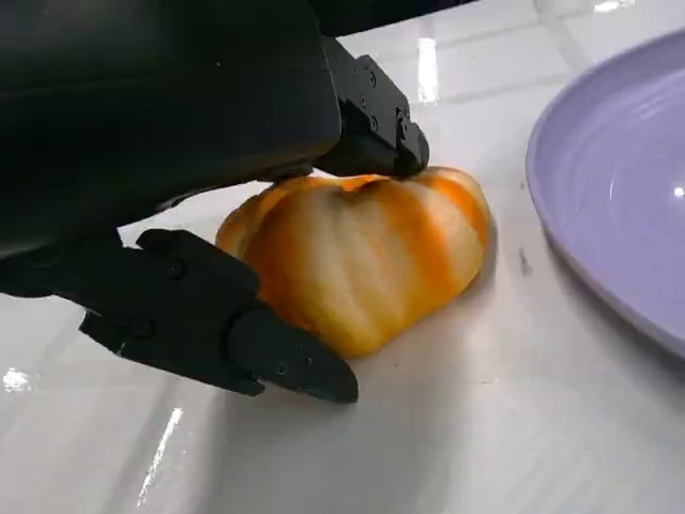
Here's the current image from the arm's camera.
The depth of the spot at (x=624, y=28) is 26.2 cm.
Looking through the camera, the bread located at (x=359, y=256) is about 12.9 cm away.
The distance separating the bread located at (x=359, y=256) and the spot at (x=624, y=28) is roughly 26.1 cm.
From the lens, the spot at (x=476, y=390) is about 12.8 cm away.
